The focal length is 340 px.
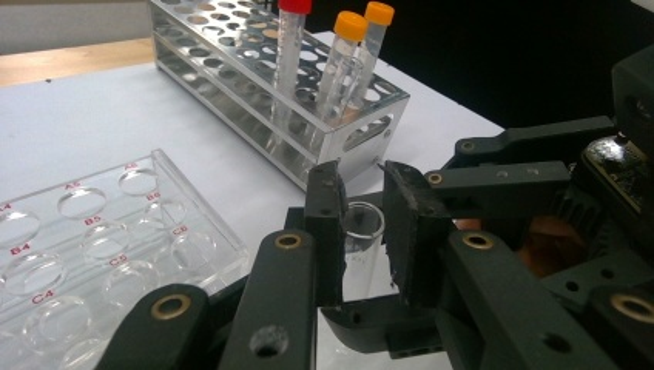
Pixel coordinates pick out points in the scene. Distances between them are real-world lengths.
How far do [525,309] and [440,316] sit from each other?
0.090 ft

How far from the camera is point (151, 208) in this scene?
0.149 m

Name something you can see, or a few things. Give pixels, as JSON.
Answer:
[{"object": "upright clear tube", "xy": [361, 232]}]

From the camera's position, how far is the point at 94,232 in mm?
135

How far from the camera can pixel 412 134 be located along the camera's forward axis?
1.234 ft

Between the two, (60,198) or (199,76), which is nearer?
(60,198)

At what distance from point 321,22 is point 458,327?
1.383 m

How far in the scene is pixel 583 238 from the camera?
0.388ft

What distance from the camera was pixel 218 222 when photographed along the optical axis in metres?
0.151

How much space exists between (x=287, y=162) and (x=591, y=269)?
21.3cm

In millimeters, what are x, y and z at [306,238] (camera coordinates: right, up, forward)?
(-5, -12, 73)

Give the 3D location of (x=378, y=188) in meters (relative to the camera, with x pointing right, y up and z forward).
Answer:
(0.046, -0.003, 0.299)

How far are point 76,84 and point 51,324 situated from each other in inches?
11.29

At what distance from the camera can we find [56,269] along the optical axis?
0.400 feet

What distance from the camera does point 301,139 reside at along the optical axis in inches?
9.88

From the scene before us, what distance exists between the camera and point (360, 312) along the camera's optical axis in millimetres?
102

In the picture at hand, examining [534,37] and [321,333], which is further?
[534,37]

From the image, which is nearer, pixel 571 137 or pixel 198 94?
pixel 571 137
